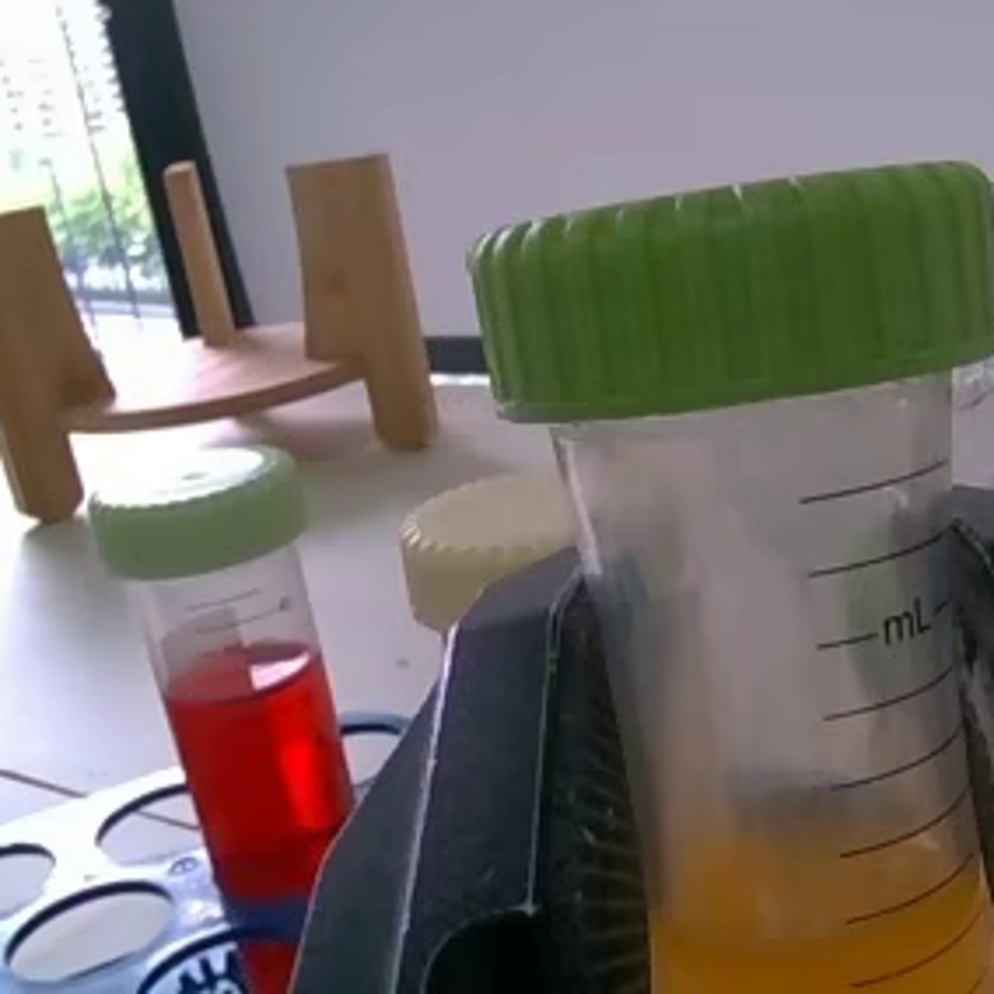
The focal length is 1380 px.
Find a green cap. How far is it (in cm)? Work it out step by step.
Position in the image: (827, 281)
Edge pixels: (725, 186), (756, 401)
Span in pixels = sqrt((756 - 725)**2 + (401 - 186)**2) = 217 px
Real span ~ 1.3 cm
Distance = focal length * real span / span in pixels = 1380 * 1.3 / 217 = 8.3 cm
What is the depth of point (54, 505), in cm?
65.3
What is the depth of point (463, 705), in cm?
8.4
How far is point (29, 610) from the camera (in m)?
0.553
